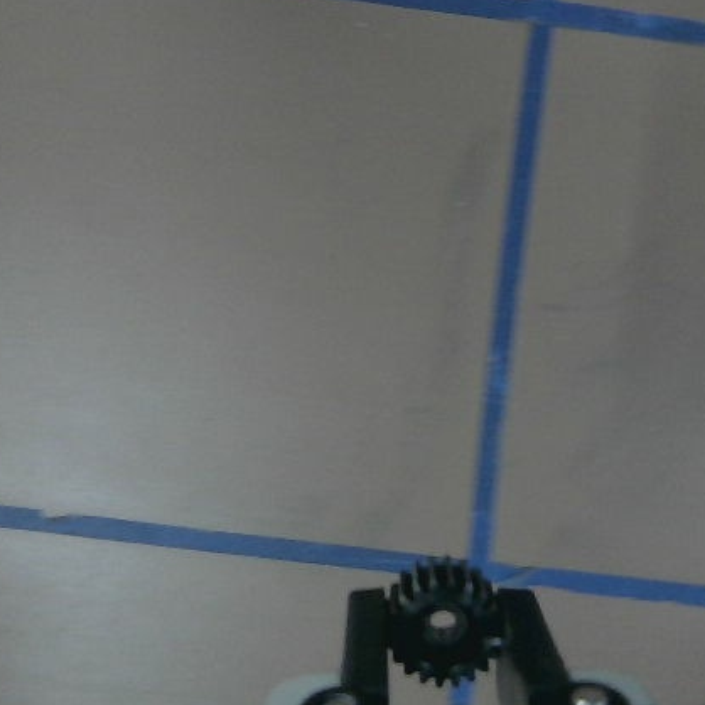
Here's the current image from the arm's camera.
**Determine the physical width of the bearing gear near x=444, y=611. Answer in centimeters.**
2.1 centimeters

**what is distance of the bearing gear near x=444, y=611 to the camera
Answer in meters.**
0.146 meters

